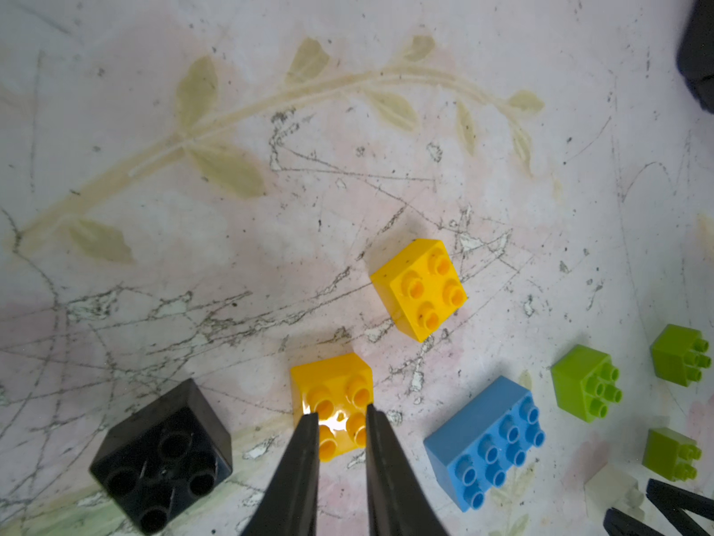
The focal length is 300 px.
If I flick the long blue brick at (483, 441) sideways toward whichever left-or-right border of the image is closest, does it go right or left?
right
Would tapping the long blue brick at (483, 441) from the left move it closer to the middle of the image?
no
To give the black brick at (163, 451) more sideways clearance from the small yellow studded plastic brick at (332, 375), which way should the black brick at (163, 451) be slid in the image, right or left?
left
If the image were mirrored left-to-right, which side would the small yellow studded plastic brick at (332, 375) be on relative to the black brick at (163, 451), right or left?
left
